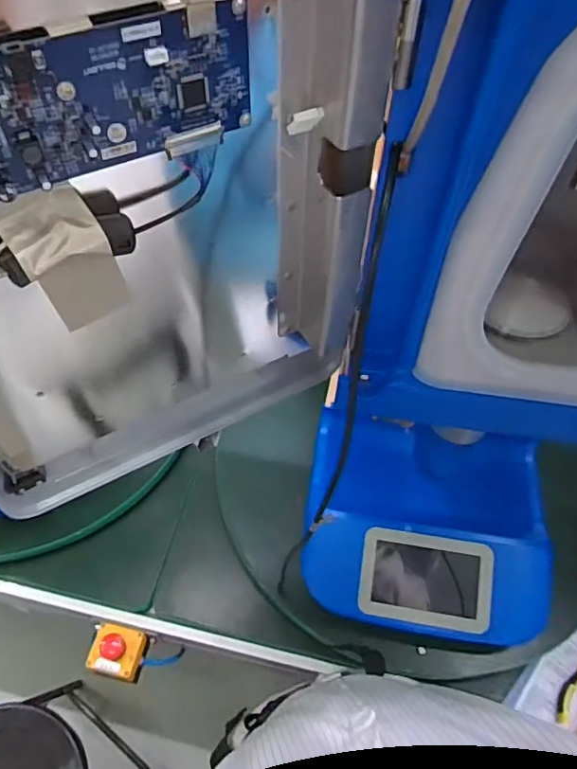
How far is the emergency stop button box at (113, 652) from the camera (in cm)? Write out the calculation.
Edges: (91, 642), (144, 658)
Actual span: about 9.3 cm
Span in the image = sqrt((144 - 91)^2 + (658 - 642)^2) = 55 px
Focal length: about 530 px
Depth = focal length * actual span / span in the image = 530 * 9.3 / 55 = 89.6 cm
